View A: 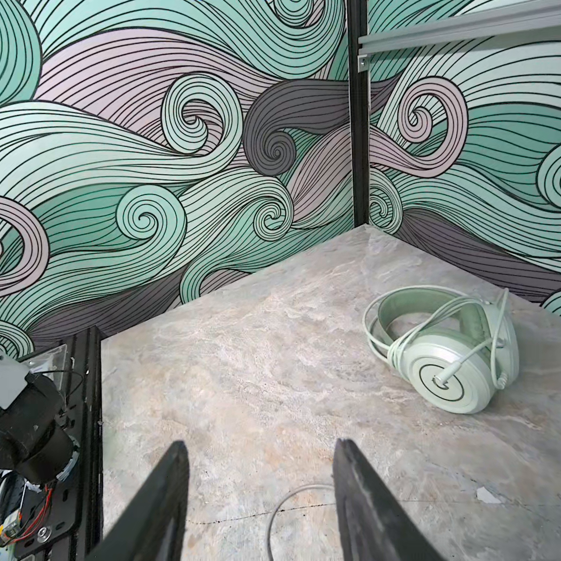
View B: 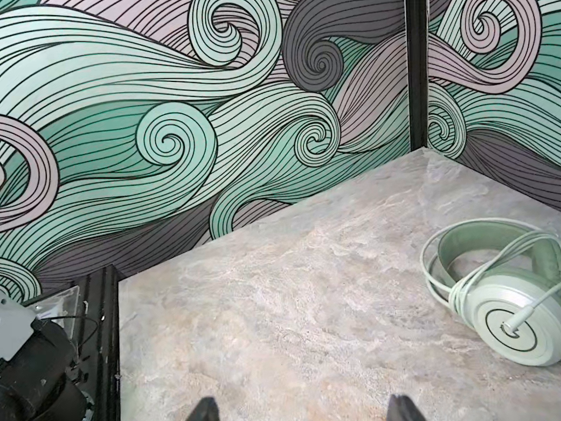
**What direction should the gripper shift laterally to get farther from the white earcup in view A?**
Left

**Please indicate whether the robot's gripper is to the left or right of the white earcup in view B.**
Left

